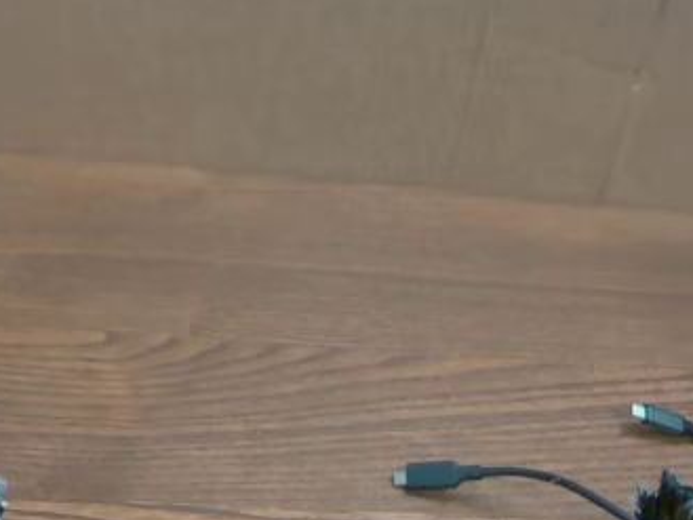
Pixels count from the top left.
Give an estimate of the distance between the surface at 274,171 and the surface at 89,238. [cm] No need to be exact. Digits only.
19
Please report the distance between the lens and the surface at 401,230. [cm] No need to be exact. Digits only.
55
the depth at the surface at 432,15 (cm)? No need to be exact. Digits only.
57
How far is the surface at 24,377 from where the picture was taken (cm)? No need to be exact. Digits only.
35
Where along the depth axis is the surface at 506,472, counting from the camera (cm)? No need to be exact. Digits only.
33
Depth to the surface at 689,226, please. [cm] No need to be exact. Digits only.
63
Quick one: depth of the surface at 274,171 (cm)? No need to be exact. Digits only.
62
